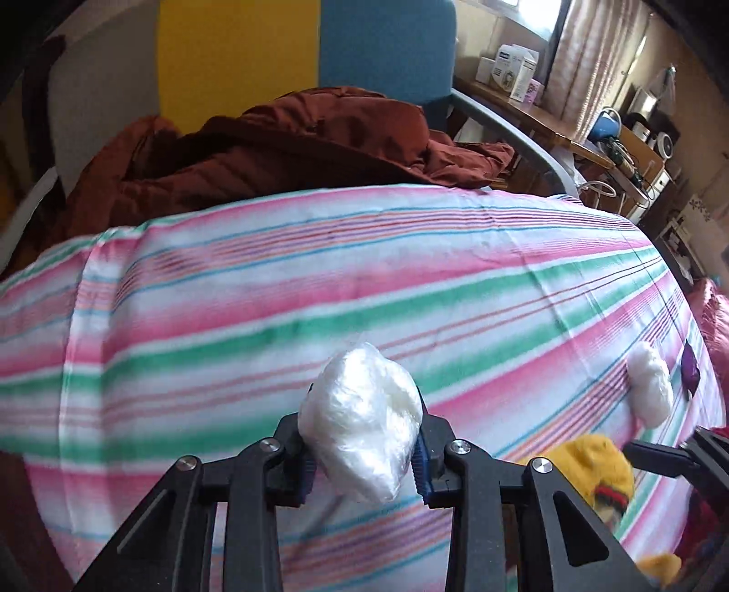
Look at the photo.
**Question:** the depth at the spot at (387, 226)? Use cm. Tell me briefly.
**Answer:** About 19.5 centimetres from the camera.

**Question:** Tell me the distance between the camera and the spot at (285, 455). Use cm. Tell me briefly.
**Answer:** 7.2 centimetres, roughly.

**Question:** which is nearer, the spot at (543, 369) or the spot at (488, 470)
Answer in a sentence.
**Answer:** It looks like the spot at (488, 470) is nearer.

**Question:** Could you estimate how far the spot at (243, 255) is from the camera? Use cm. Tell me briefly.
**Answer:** Approximately 16.4 centimetres.

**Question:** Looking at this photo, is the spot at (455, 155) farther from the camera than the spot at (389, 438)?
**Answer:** yep

